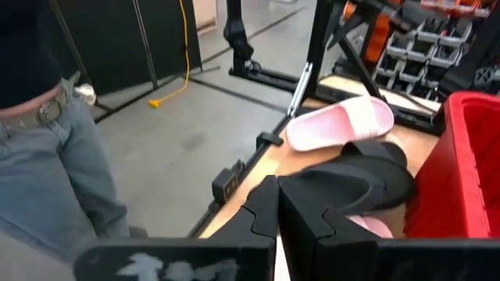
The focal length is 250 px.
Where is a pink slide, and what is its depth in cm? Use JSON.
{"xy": [356, 119], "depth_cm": 53.5}
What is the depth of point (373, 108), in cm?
55.9
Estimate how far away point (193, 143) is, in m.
1.897
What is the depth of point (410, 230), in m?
0.400
